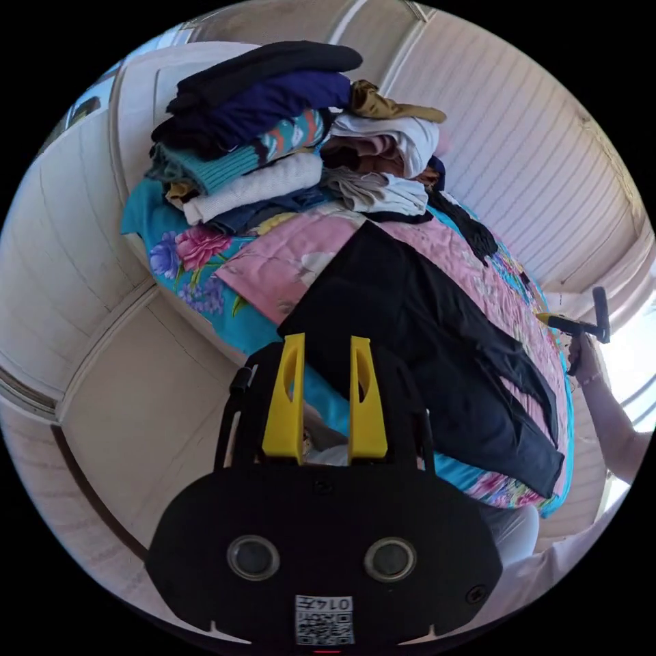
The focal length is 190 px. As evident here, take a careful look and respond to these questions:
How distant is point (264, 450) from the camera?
59mm

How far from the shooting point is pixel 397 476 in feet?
0.15

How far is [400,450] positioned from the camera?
0.194ft

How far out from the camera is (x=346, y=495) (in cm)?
4.3

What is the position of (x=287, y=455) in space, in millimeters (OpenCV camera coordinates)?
(-16, 42, 59)

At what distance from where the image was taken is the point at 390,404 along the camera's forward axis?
76mm

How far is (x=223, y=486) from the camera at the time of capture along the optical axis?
4.2cm

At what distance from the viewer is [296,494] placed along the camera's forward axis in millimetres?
43

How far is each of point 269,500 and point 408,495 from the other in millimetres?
40

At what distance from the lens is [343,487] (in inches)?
1.77

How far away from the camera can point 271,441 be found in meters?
0.06

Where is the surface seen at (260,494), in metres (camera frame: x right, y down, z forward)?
(-0.020, 0.046, 0.042)

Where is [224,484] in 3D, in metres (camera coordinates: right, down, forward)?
(-0.033, 0.046, 0.043)
